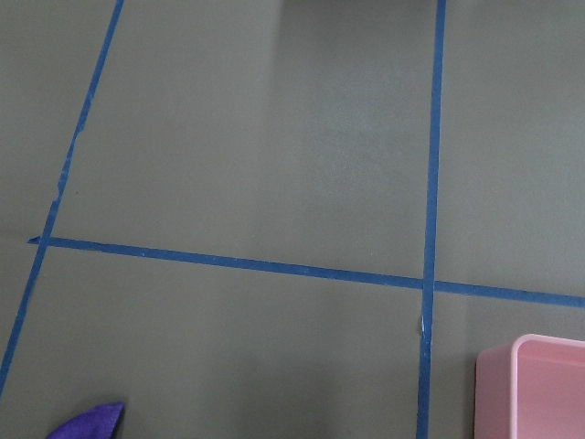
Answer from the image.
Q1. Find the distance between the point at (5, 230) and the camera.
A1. About 459mm.

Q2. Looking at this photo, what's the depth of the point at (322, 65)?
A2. The camera is 487mm from the point at (322, 65).

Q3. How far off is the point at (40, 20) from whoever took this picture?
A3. The depth is 541mm.

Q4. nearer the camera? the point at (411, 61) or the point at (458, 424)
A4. The point at (458, 424) sits closer.

